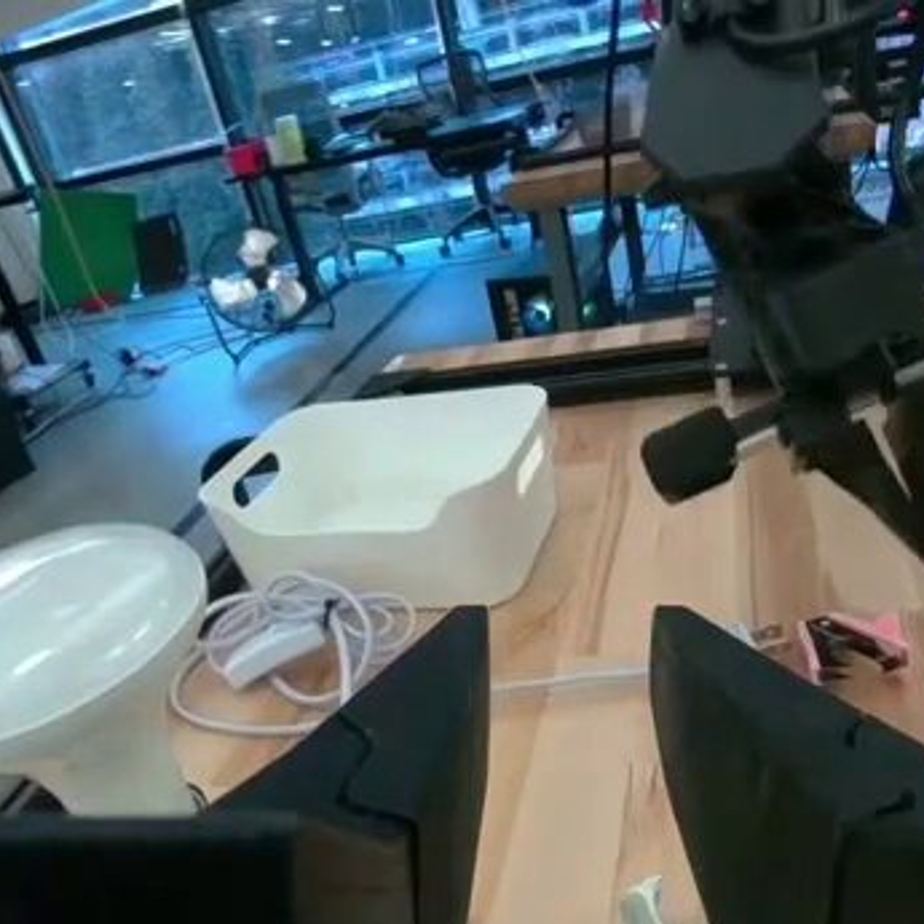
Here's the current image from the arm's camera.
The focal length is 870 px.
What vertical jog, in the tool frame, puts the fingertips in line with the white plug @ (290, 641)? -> Move the gripper 0.175 metres down.
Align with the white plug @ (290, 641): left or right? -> Left!
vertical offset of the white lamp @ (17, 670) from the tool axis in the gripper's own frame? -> Go 0.062 metres down.
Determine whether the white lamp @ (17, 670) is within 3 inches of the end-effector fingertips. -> no
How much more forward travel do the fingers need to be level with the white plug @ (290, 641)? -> I'd say 0.307 metres.
